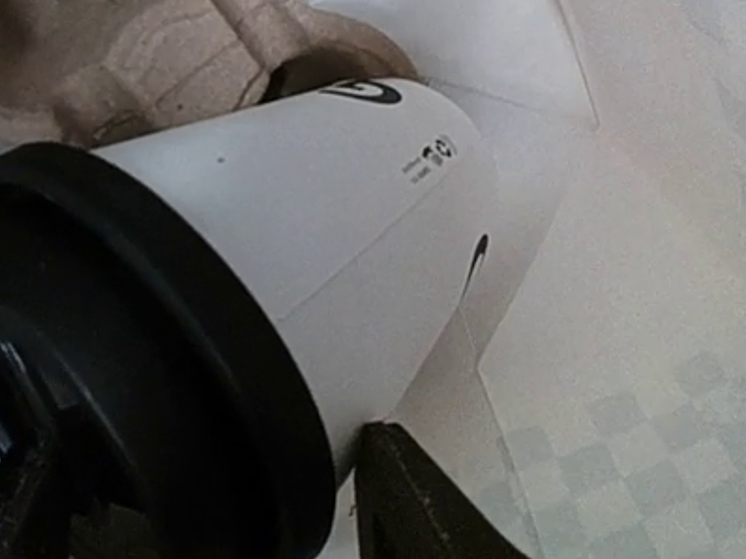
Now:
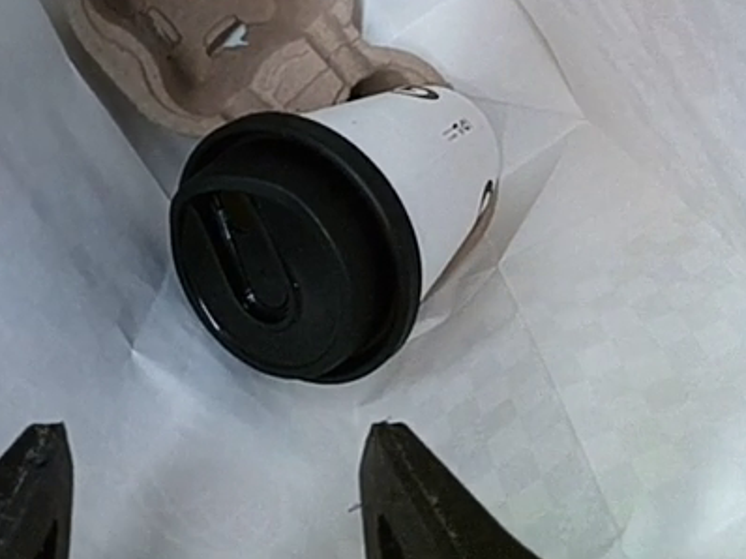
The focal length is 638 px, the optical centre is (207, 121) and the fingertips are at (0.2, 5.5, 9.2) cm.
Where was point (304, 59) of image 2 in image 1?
[199, 23]
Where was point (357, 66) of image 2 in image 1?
[285, 38]
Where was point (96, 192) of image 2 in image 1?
out of view
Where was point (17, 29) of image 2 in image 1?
out of view
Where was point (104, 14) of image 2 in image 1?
out of view
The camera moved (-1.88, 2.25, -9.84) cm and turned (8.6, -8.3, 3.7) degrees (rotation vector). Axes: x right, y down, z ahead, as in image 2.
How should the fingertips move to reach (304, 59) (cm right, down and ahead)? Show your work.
Match in image 1: (199, 23)
Lens distortion: small
Without the rotation = (199, 23) rotated by (-8.6, 8.3, -3.7) degrees = (288, 117)
Shift in y = 117 - 59 = 58 px
Pixels from centre = 117 - 121 = -4 px
Depth = (focal length * move down - pixels from centre * move ahead) / shift = (638 * 2.25 - (-4) * (-9.84)) / 58 = (1435.5 - 39.36) / 58 = 1396.14 / 58 = 24.1 cm
Right of the camera = (x - centre x) * depth / focal length = (304 - 207) * 24.1 / 638 = 3.7 cm
Down from the camera = (y - centre y) * depth / focal length = (59 - 121) * 24.1 / 638 = -2.3 cm
From the fingertips = (right, down, depth) - fingertips = (3.7, -2.3, 24.1) - (0.2, 5.5, 9.2) = (3.5, -7.8, 14.9) cm
Would closing now pinch that exact spot? no
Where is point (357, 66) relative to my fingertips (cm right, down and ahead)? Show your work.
Match in image 1: (285, 38)
Lens distortion: small
Without the rotation = (285, 38) rotated by (-8.6, 8.3, -3.7) degrees = (378, 125)
Shift in y = 125 - 66 = 59 px
Pixels from centre = 125 - 121 = 4 px
Depth = (focal length * move down - pixels from centre * move ahead) / shift = (638 * 2.25 - 4 * (-9.84)) / 59 = (1435.5 - (-39.36)) / 59 = 1474.86 / 59 = 25.0 cm
Right of the camera = (x - centre x) * depth / focal length = (357 - 207) * 25.0 / 638 = 5.9 cm
Down from the camera = (y - centre y) * depth / focal length = (66 - 121) * 25.0 / 638 = -2.2 cm
From the fingertips = (right, down, depth) - fingertips = (5.9, -2.2, 25.0) - (0.2, 5.5, 9.2) = (5.7, -7.7, 15.8) cm
Would closing now pinch that exact spot? no
